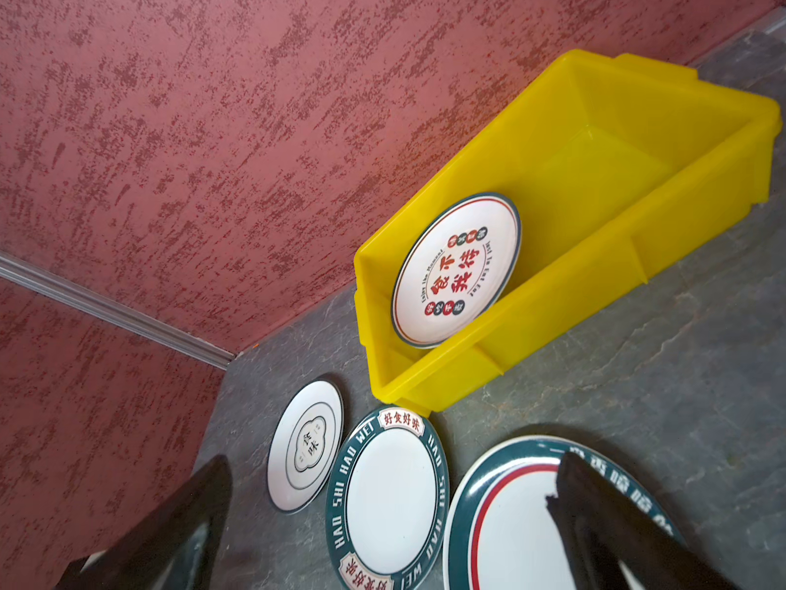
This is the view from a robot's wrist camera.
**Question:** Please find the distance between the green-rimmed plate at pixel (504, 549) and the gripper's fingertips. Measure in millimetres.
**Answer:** Approx. 258 mm

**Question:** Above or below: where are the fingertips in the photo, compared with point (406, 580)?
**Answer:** Above

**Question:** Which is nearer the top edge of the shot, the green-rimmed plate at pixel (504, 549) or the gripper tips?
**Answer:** The gripper tips

